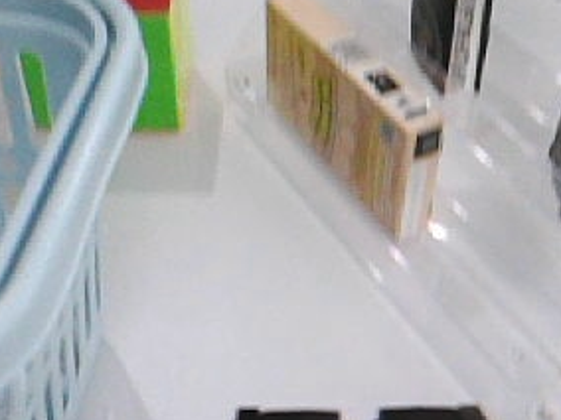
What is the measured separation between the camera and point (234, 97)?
0.636 m

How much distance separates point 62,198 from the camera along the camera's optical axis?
0.977ft

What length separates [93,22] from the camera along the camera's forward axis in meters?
0.375

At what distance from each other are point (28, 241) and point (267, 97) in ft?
1.173

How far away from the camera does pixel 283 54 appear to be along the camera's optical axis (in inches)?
22.91

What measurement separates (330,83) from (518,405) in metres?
0.201

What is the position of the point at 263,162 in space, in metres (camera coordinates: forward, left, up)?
(0.595, 0.010, 0.029)

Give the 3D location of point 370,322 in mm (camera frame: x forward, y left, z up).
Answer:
(503, -47, -59)

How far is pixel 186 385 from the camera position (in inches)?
18.66

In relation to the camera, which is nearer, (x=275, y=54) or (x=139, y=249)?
(x=139, y=249)

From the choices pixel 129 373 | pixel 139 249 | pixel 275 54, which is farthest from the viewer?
pixel 275 54

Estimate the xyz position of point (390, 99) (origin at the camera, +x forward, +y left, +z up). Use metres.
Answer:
(0.500, -0.057, 0.057)

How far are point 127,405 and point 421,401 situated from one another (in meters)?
0.141

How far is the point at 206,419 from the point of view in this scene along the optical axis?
0.460 m

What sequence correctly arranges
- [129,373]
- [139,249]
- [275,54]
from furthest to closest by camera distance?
1. [275,54]
2. [139,249]
3. [129,373]

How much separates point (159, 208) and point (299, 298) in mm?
106

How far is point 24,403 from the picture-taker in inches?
13.85

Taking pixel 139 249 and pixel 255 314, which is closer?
pixel 255 314

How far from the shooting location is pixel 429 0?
0.509m

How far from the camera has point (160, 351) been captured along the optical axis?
1.604 ft

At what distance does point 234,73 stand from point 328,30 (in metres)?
0.113

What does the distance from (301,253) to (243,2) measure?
26.3 centimetres

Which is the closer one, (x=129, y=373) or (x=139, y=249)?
(x=129, y=373)
